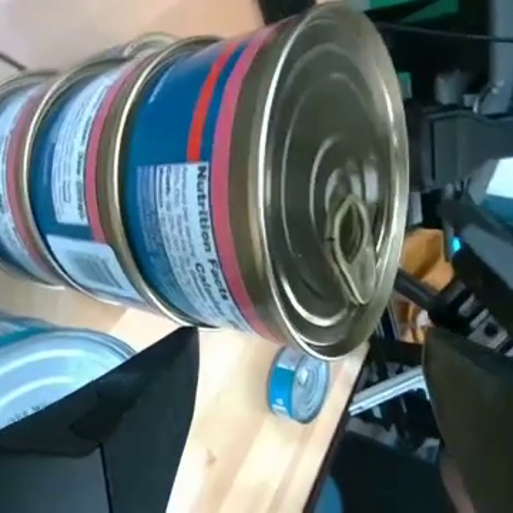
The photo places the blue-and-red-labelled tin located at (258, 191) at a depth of 9 centimetres.
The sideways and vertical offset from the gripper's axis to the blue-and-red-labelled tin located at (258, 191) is 1 centimetre to the left and 4 centimetres up.
